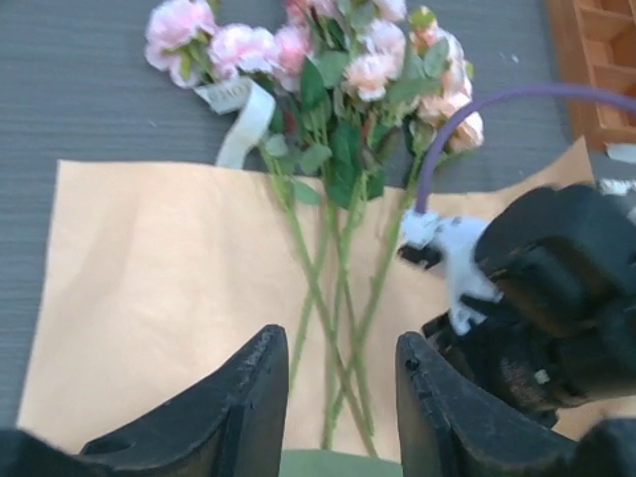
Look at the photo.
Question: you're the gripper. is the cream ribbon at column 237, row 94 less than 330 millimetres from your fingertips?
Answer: Nope.

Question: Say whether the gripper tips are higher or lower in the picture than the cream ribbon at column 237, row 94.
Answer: Lower.

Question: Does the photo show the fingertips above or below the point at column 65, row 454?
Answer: Above.

